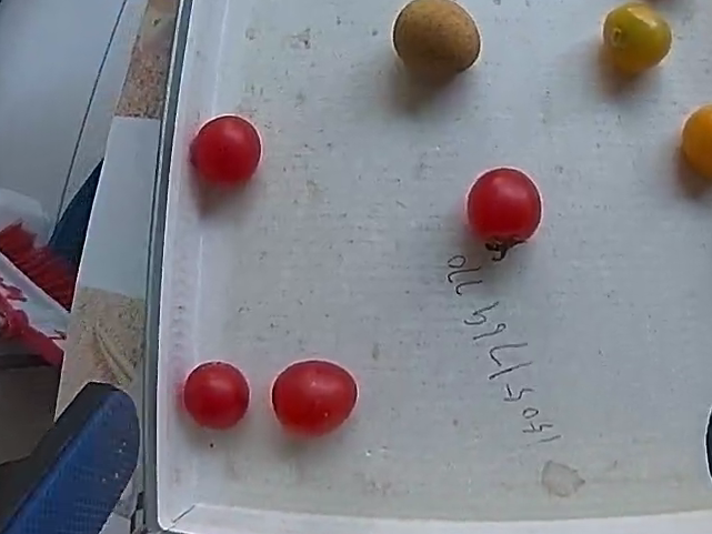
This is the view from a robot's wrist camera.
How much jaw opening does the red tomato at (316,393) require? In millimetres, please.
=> 24 millimetres
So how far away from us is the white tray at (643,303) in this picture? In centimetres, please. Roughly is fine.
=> 20 centimetres
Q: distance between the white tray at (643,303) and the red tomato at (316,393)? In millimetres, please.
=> 101 millimetres
